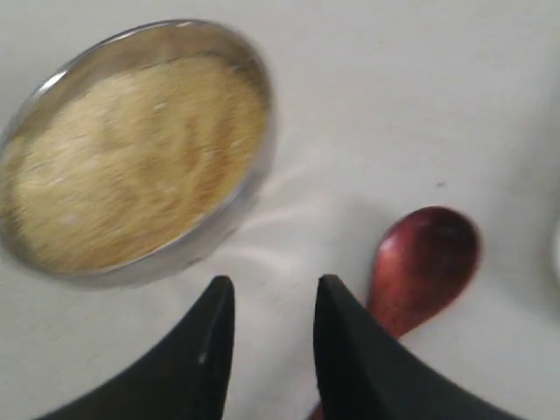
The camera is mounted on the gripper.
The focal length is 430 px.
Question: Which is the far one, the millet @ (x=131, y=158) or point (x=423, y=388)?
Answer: The millet @ (x=131, y=158).

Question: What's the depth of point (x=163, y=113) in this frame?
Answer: About 238 mm.

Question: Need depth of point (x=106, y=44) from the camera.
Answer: About 237 mm.

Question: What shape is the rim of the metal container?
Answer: Its rim is round, looking oval from this angle.

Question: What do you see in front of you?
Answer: Past my two dark gripper fingers, I see a metal bowl of yellowish grain-like food and a reddish-brown spoon on a white surface, with part of a white object at the right edge.

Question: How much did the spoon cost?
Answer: I can't tell from a photo.

